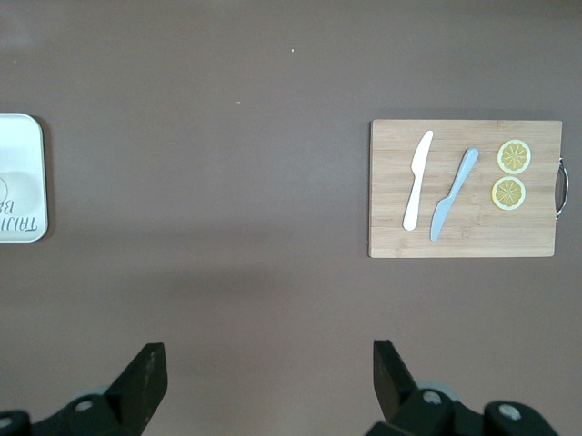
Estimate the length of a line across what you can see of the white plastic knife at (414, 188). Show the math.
Physical size ≈ 16.7 cm
Edges: (407, 230), (425, 133)
Size in pixels = √((425 − 407)² + (230 − 133)²) = 99 px
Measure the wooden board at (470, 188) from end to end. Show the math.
Physical size ≈ 32.1 cm
Edges: (370, 188), (554, 188)
Size in pixels = 554 − 370 = 184 px
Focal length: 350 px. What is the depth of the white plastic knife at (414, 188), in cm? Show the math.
Depth = focal length × physical size / size in pixels = 350 × 16.7 / 99 = 59.0 cm
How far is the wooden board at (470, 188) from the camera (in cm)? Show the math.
Depth = focal length × physical size / size in pixels = 350 × 32.1 / 184 = 61.1 cm
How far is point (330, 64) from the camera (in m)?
0.600
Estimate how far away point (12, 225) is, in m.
0.610
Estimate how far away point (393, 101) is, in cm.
60.6
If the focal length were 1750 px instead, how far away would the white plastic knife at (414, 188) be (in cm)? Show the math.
Depth = focal length × physical size / size in pixels = 1750 × 16.7 / 99 = 295.2 cm
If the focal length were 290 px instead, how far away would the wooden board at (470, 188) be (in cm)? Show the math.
Depth = focal length × physical size / size in pixels = 290 × 32.1 / 184 = 50.6 cm
